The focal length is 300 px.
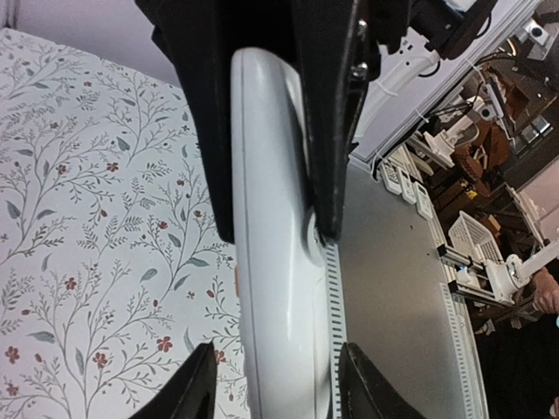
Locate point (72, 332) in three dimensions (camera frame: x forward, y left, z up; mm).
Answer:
(237, 209, -130)

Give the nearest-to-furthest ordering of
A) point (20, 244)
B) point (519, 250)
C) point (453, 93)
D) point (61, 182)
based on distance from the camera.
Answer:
1. point (20, 244)
2. point (61, 182)
3. point (453, 93)
4. point (519, 250)

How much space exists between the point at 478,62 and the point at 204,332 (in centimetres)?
74.9

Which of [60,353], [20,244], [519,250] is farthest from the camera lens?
[519,250]

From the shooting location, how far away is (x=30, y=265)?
0.245 metres

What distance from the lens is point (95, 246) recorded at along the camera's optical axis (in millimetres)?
304

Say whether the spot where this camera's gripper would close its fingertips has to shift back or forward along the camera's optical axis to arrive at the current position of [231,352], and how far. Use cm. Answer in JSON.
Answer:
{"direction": "forward", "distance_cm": 22.4}

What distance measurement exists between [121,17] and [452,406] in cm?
104.2

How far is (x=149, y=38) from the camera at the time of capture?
53.0 centimetres

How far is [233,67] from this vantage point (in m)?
0.075

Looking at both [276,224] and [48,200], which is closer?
[276,224]

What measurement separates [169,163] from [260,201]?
0.404 m

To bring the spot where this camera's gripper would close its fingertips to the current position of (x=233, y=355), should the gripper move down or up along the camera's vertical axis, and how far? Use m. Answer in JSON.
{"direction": "down", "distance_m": 0.123}

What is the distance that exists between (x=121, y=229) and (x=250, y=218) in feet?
1.064

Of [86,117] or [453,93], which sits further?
[453,93]

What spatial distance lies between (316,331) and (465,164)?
110.23 inches

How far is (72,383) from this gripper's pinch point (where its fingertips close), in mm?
260

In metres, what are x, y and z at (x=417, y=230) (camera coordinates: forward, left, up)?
(0.721, -0.369, -0.066)

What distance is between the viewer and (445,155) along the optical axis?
120.4cm

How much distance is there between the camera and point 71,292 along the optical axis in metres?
0.259

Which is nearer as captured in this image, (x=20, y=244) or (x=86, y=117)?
(x=20, y=244)

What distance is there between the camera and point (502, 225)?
261.3cm

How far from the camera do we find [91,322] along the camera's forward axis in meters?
0.254

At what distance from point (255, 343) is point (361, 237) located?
531mm

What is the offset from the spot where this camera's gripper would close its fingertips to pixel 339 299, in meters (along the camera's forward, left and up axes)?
(0.354, -0.098, -0.097)

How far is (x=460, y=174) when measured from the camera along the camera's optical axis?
7.661ft

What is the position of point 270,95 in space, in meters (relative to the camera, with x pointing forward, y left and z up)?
(0.073, 0.002, 0.028)
